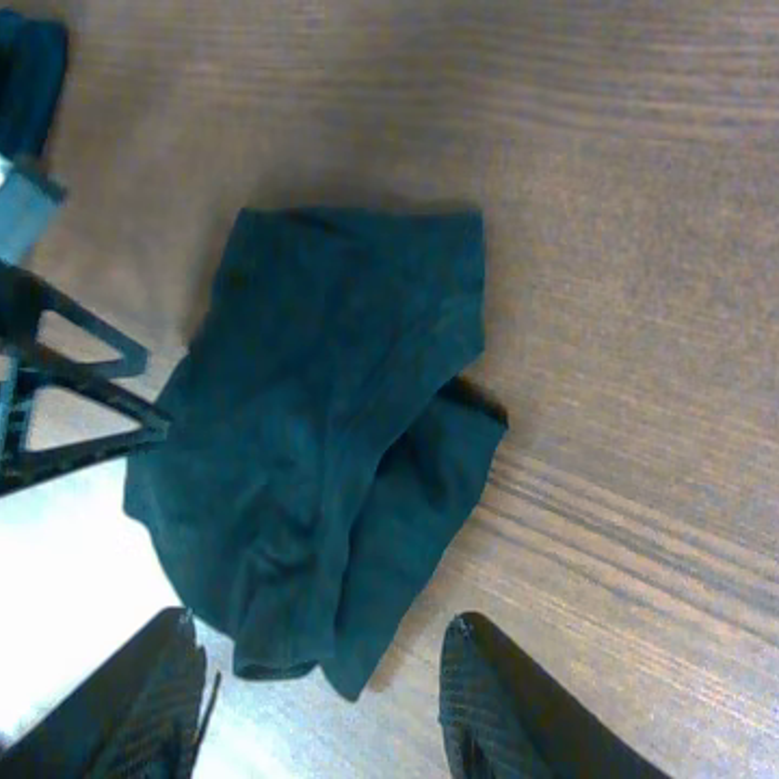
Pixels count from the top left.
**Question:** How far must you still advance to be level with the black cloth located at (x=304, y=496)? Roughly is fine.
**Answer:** The black cloth located at (x=304, y=496) is 0.20 meters ahead.

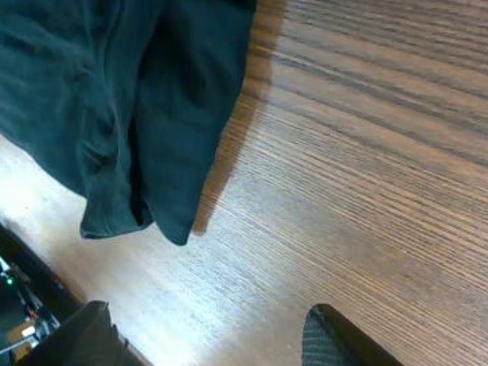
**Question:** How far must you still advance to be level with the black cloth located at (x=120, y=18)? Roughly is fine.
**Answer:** The black cloth located at (x=120, y=18) is 0.12 meters ahead.

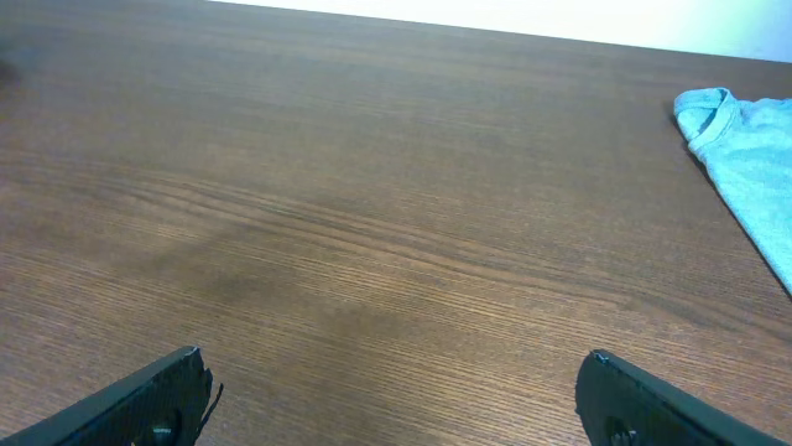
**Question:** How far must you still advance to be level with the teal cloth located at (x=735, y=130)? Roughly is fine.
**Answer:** The teal cloth located at (x=735, y=130) is 0.30 meters ahead.

